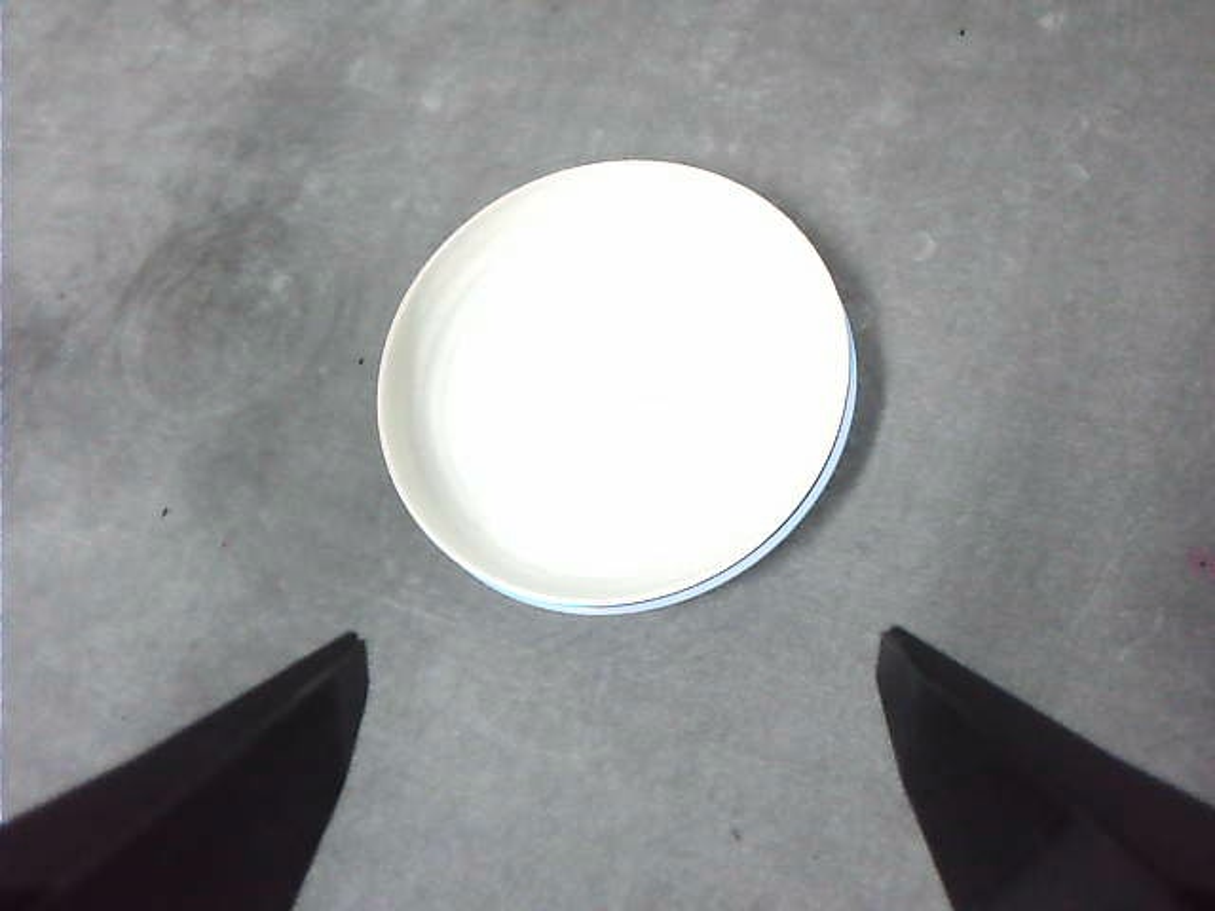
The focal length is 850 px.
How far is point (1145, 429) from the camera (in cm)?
33.0
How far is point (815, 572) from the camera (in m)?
0.34
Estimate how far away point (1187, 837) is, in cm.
7.2
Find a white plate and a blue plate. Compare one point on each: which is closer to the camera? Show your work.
White plate: pixel (612, 380), depth ≈ 39.0 cm
Blue plate: pixel (845, 409), depth ≈ 33.6 cm
Compare the depths: 33.6 < 39.0
Closer: blue plate
